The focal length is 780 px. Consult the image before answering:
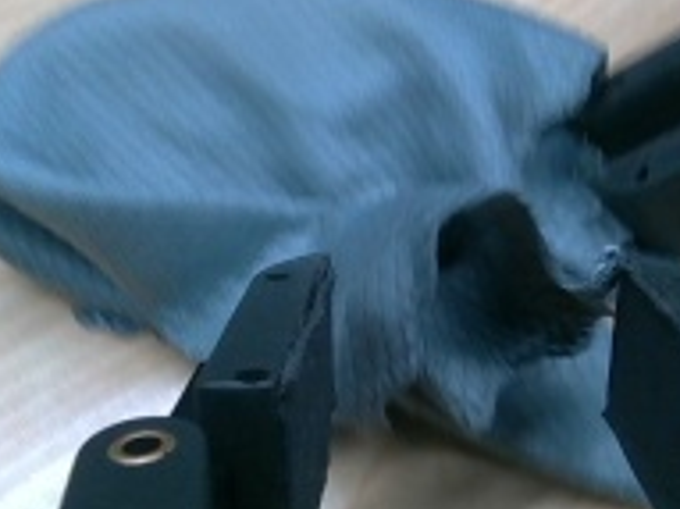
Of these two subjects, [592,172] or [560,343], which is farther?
[592,172]

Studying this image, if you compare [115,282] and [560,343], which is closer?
[560,343]

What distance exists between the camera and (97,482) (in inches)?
2.51

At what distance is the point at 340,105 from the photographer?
13.5 cm

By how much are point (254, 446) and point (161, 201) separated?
0.057 metres

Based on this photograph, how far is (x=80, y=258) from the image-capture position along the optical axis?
5.53 inches

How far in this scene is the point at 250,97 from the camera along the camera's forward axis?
0.136 m

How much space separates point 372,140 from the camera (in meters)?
0.134

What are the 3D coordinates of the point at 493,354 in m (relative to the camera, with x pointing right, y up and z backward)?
(0.021, -0.014, -0.105)

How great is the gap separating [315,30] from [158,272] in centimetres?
5.4

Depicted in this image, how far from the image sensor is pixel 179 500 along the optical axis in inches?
2.40

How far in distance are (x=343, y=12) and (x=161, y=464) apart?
10.1 cm

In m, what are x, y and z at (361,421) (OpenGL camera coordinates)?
(0.004, -0.027, -0.124)

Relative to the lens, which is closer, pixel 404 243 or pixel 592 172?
pixel 404 243

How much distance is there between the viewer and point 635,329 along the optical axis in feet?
0.288

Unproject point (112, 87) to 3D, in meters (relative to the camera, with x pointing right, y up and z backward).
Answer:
(-0.039, 0.029, -0.138)

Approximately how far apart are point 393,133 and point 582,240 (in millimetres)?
37

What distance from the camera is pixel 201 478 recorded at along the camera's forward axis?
6.3 cm

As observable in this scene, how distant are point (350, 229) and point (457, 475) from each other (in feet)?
0.144

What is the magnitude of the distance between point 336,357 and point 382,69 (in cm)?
6.0

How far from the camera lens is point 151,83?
0.140 metres
